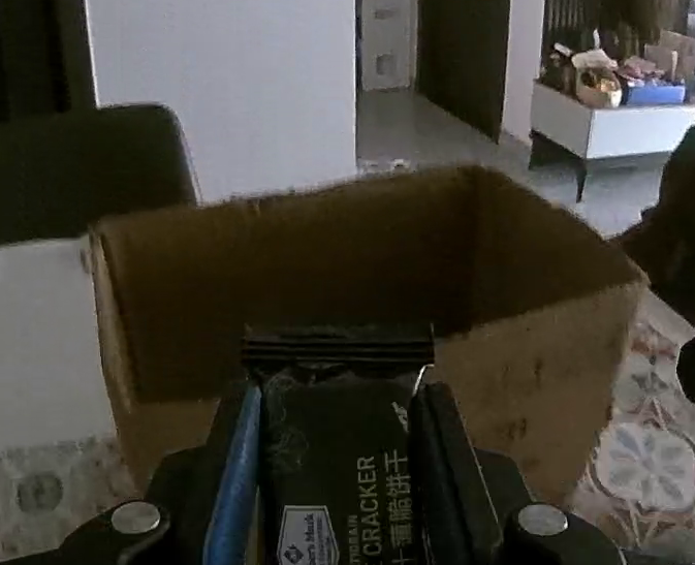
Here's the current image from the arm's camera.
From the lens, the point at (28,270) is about 560 millimeters away.
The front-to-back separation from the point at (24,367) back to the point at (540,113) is 2015 millimeters.
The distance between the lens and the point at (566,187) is 2423 millimeters.
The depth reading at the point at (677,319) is 482 millimeters.
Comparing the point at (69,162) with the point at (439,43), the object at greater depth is the point at (439,43).
